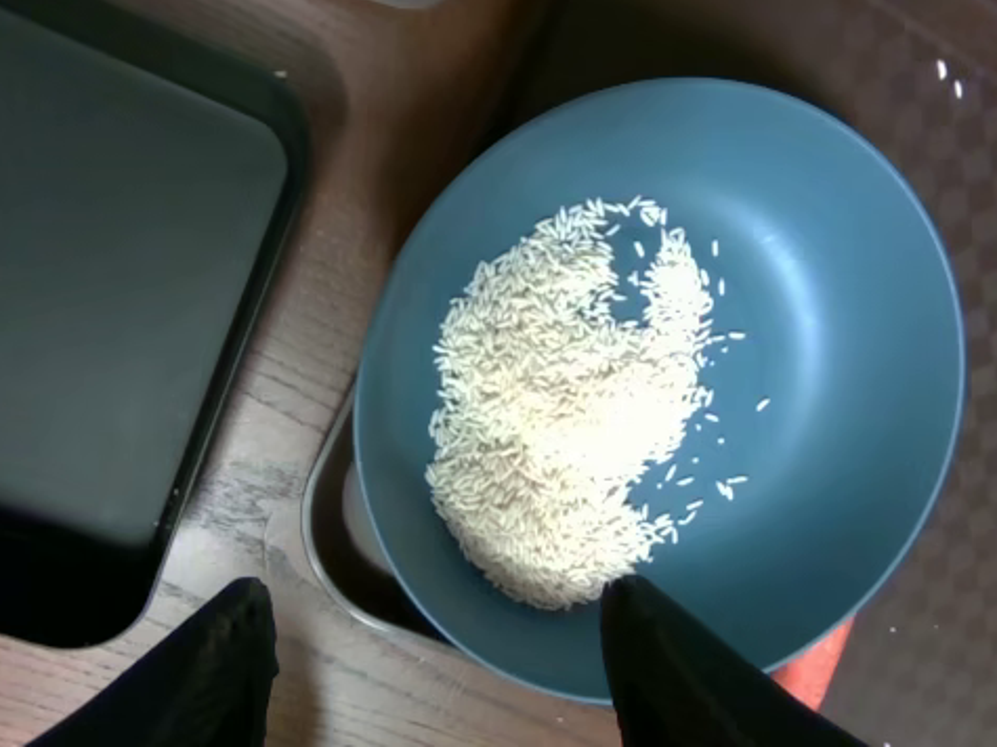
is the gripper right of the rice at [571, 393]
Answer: No.
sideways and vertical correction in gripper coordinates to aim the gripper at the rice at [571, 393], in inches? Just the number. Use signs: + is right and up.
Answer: (1.9, -1.8)
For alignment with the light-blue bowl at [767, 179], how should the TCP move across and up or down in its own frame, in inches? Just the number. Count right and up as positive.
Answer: (4.4, 1.2)
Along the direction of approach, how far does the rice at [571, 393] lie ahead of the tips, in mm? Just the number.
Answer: 150
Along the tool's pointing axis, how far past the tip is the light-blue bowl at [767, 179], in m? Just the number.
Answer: 0.164
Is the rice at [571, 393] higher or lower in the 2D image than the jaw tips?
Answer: Higher.
